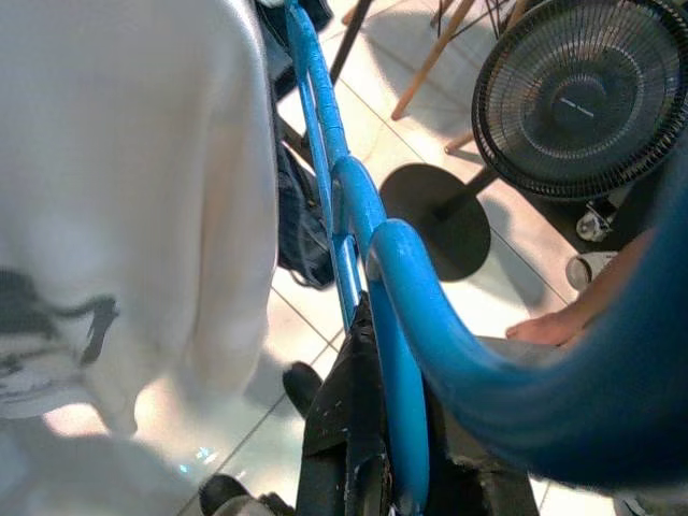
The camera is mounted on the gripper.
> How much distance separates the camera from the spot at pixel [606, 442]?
62 mm
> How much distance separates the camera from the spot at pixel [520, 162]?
772 mm
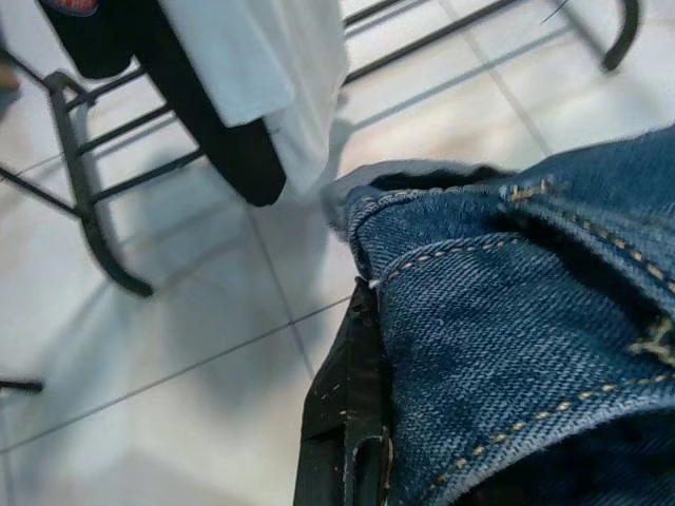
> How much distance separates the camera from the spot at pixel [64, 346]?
793 mm
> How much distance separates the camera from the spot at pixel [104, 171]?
866 mm
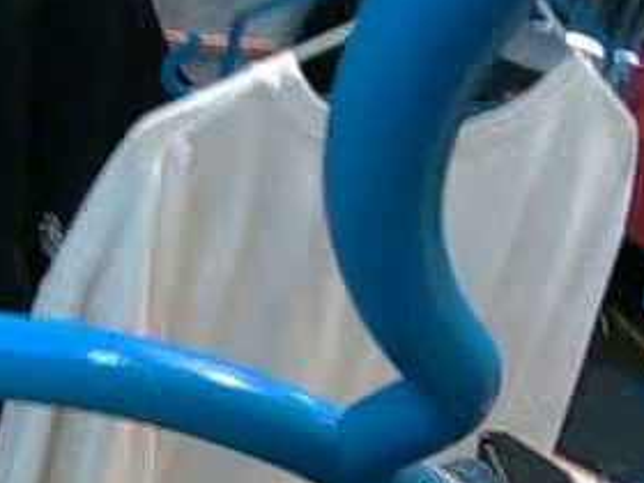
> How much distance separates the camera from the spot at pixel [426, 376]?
64 mm
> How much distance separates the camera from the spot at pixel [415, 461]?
71 mm
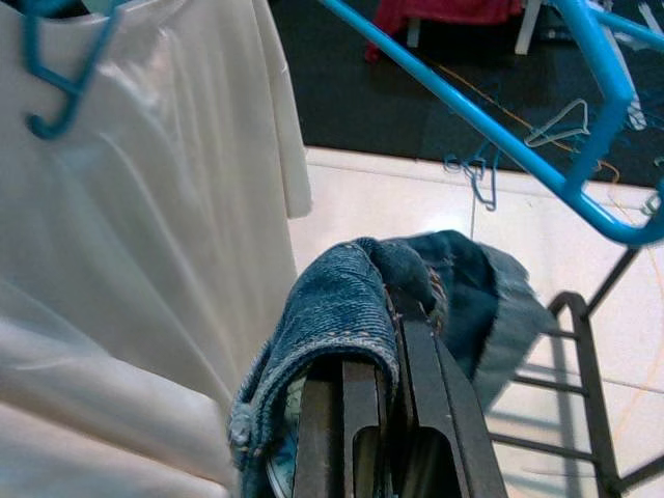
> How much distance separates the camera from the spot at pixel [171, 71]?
306 mm
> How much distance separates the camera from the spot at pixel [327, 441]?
63 mm
